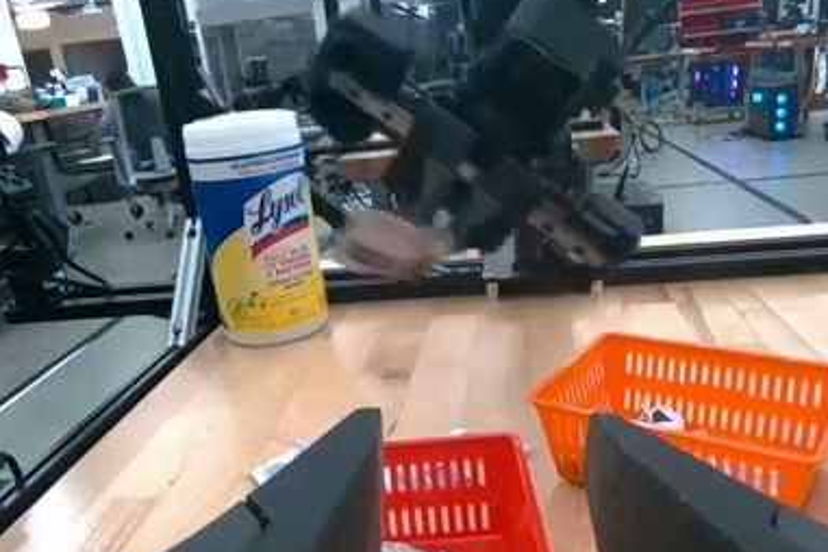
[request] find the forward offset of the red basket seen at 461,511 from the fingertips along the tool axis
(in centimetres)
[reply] About 22.9 cm
